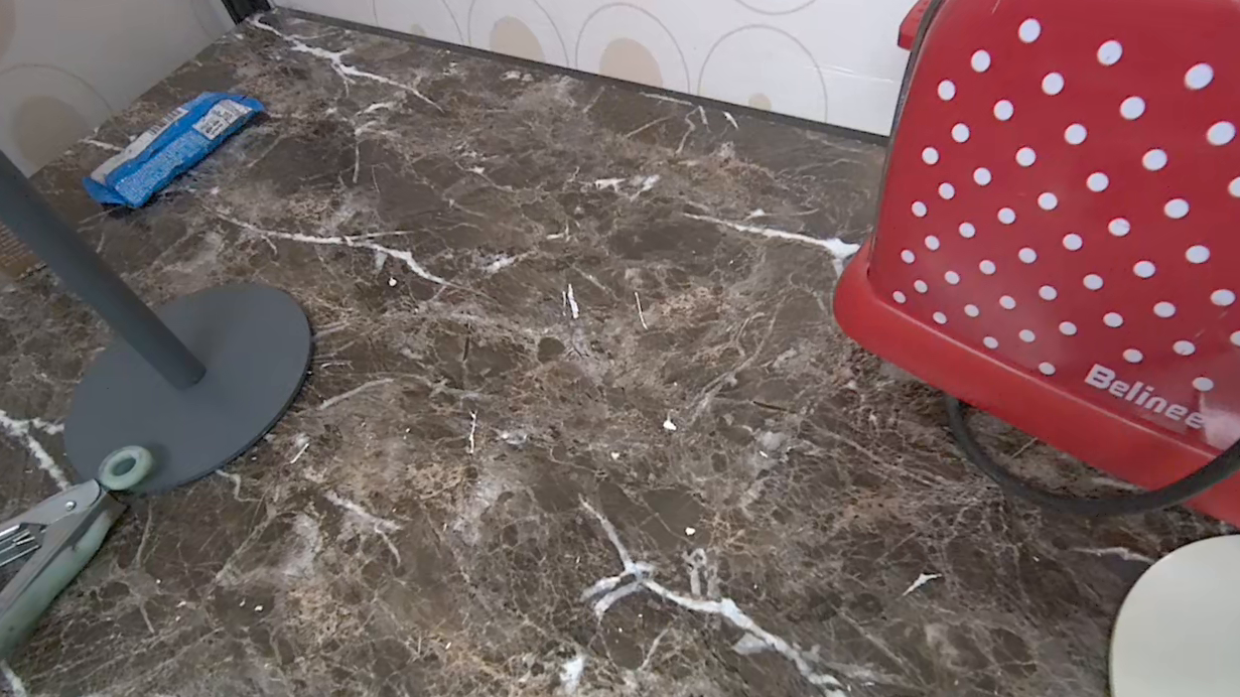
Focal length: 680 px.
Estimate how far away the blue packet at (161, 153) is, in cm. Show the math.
Real size ≈ 12.7 cm
Edges: (98, 202), (238, 95)
Size in the image = √((238 − 98)² + (202 − 95)²) = 176 px
Depth = focal length × real size ÷ size in the image = 680 × 12.7 ÷ 176 = 49.1 cm
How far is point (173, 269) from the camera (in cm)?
45.0
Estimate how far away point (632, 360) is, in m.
0.37
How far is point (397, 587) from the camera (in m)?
0.31
